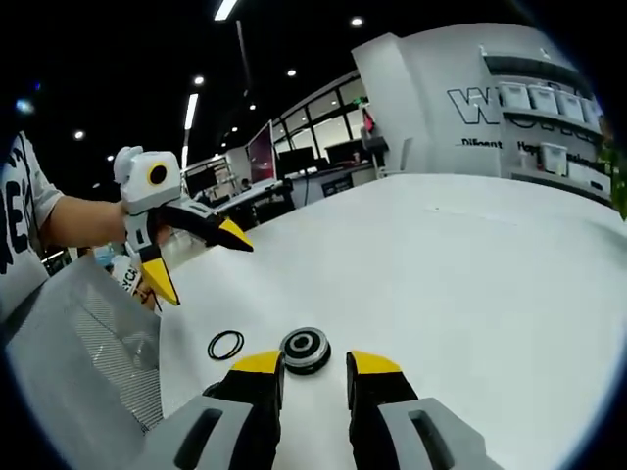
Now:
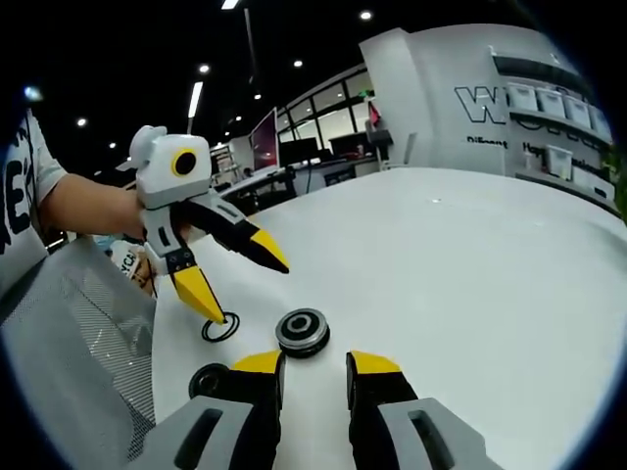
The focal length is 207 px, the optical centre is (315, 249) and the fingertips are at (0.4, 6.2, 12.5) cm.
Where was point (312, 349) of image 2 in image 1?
[314, 366]
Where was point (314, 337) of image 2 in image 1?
[316, 355]
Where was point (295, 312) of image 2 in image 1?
[297, 331]
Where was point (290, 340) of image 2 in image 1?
[293, 358]
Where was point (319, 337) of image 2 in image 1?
[321, 355]
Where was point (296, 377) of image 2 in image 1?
[298, 390]
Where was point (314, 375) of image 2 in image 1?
[316, 389]
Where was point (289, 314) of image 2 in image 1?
[291, 333]
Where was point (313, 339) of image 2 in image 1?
[315, 357]
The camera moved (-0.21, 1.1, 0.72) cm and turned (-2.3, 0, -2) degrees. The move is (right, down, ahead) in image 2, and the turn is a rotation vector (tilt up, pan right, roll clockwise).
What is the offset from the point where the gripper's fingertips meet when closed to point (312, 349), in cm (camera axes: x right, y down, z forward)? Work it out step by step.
Match in image 1: (314, 366)
Lens distortion: too large to triangulate
Depth by eye ~ 14.1 cm
Right of the camera ~ -0.2 cm
Down from the camera ~ 7.4 cm
Offset = (right, down, depth) - fingertips = (-0.2, 7.4, 14.1) - (0.4, 6.2, 12.5) = (-0.6, 1.2, 1.6) cm
Between the fingers? no
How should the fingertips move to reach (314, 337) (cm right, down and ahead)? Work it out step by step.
Match in image 1: (316, 355)
Lens distortion: small
Corrected for the turn = (316, 355) rotated by (2.3, 0, 2) degrees = (312, 345)
Shift in y = 345 - 337 = 8 px, too small to triangulate
Depth by eye ~ 14.4 cm
Right of the camera ~ 0.0 cm
Down from the camera ~ 6.5 cm
Offset = (right, down, depth) - fingertips = (0.0, 6.5, 14.4) - (0.4, 6.2, 12.5) = (-0.4, 0.3, 1.9) cm
Between the fingers? no
